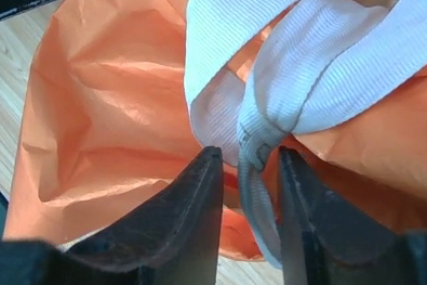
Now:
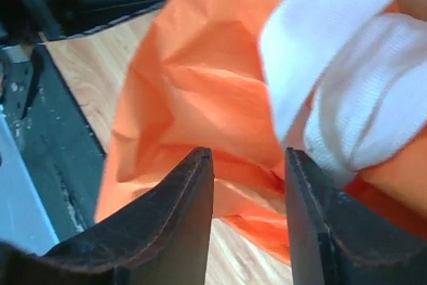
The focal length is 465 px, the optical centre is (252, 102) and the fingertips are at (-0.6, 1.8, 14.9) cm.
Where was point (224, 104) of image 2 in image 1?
[148, 100]
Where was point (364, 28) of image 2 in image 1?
[296, 9]
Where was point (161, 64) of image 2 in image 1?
[68, 63]
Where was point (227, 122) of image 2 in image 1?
[153, 119]
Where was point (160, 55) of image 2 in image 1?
[66, 53]
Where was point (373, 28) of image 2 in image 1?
[303, 10]
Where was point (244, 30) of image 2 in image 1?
[163, 19]
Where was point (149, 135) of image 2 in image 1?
[68, 143]
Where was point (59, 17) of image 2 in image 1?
out of view
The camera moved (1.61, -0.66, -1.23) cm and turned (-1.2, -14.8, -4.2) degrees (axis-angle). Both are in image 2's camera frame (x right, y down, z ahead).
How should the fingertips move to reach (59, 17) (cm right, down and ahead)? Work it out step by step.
In image 1: out of view, so can't triangulate
Depth by eye ≈ 21.0 cm
Right of the camera = (x − centre x) × depth / focal length = (59 − 252) × 21.0 / 465 = -8.7 cm
Down from the camera = (y − centre y) × depth / focal length = (17 − 102) × 21.0 / 465 = -3.8 cm
From the fingertips = (right, down, depth) − fingertips = (-8.7, -3.8, 21.0) − (-0.6, 1.8, 14.9) = (-8.1, -5.6, 6.1) cm
Between the fingers? no
